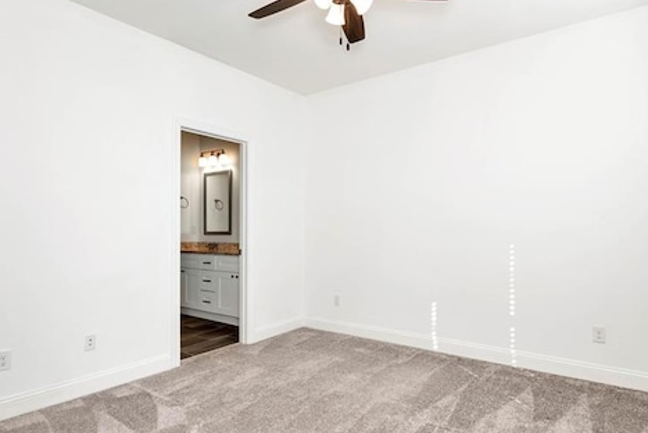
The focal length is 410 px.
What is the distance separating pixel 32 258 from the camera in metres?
2.65

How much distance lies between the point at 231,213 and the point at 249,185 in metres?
1.42

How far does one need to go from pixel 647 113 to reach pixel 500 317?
1853mm

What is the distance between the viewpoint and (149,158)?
10.9ft

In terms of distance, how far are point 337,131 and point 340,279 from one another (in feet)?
5.39

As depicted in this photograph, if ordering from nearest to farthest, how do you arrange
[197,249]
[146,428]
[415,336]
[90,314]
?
1. [146,428]
2. [90,314]
3. [415,336]
4. [197,249]

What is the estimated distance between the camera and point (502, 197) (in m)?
3.47

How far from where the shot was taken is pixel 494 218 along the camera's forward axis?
3504mm

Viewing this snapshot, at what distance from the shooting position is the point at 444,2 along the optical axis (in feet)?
9.26

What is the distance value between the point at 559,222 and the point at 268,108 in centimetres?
299

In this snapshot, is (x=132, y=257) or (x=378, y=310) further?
(x=378, y=310)

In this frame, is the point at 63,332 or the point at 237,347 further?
the point at 237,347

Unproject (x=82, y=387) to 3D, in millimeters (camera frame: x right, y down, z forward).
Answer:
(-1673, 1189, 2847)

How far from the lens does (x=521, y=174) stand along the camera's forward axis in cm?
339

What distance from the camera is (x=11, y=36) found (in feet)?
8.48

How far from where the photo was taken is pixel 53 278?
2.74 meters

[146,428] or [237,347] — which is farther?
[237,347]

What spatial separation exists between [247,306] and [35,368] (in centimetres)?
184

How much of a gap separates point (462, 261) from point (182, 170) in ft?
13.1

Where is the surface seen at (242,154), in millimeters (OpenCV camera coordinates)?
(-833, -629, 4188)

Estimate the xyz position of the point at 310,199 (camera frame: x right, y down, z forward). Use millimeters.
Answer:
(-159, -201, 4777)

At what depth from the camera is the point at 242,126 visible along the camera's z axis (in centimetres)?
409

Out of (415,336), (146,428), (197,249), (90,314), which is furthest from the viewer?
(197,249)
